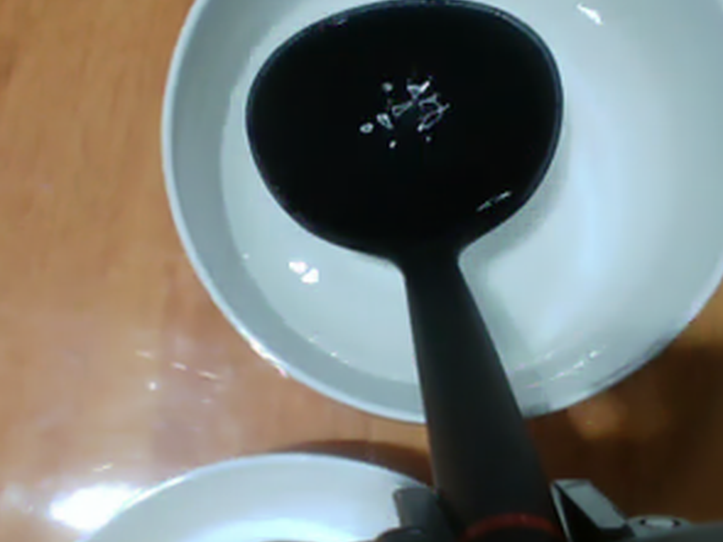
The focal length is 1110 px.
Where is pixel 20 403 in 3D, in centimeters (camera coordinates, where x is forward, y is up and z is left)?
(40.1, -4.8, 12.5)

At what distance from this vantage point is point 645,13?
375 millimetres

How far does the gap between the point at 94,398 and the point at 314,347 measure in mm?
92

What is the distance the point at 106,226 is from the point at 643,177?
195 millimetres

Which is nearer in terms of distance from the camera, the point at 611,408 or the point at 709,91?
the point at 709,91

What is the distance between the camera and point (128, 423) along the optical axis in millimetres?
401

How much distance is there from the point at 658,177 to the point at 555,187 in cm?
3.5

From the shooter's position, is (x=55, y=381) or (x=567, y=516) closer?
(x=567, y=516)

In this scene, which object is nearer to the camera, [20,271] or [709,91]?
[709,91]

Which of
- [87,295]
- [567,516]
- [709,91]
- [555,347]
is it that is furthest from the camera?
[87,295]

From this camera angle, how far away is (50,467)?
397 millimetres

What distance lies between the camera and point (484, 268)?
0.396m

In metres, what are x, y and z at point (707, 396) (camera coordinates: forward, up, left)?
(0.406, -0.045, -0.124)

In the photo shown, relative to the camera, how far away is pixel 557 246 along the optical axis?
1.299 ft

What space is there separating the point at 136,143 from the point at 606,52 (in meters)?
0.176

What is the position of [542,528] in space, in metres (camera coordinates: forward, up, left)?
(0.159, -0.036, -0.026)

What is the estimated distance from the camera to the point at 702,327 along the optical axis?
1.343 feet

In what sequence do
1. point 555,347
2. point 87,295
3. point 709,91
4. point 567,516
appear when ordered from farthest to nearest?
point 87,295 > point 555,347 > point 709,91 > point 567,516

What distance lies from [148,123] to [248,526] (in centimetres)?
15.5

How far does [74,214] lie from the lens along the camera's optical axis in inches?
16.22

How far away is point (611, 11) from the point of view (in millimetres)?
387

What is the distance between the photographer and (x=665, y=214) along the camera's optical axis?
378 mm

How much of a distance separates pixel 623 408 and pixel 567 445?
0.080ft
